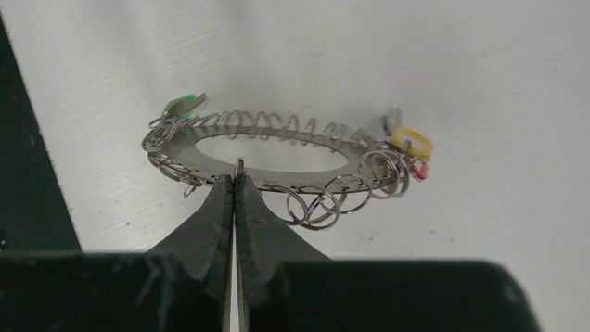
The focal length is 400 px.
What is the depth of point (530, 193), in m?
0.29
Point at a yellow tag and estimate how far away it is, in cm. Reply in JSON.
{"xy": [405, 134], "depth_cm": 30.2}
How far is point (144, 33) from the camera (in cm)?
31.8
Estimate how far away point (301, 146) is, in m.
0.31
